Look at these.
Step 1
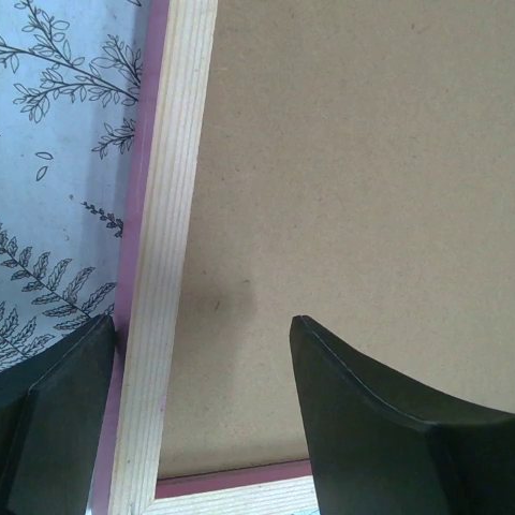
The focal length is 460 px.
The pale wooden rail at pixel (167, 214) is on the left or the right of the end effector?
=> Left.
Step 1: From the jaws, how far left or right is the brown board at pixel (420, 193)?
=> Right by 9.6 cm.
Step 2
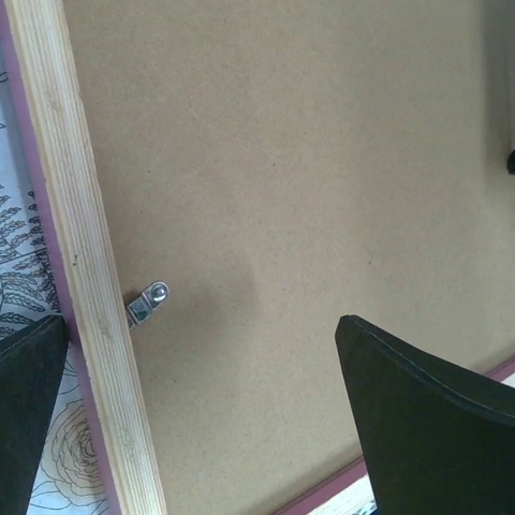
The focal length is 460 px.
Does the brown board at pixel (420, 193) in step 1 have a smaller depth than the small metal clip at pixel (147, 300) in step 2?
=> No.
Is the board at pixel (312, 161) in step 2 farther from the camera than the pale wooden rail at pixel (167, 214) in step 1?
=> Yes.
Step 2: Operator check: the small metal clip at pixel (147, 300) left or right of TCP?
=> Left.
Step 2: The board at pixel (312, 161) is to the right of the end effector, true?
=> Yes.
